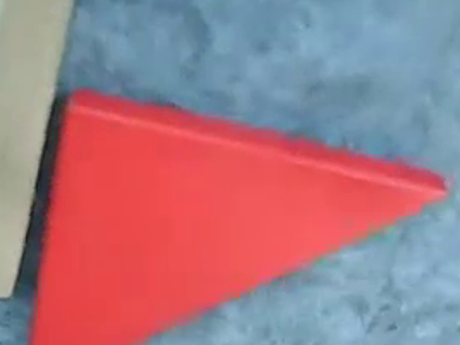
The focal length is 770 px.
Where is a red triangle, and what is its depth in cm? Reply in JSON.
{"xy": [175, 220], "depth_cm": 13.9}
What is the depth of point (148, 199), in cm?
13.6
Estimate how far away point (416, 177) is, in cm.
13.9
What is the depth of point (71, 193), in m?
0.14
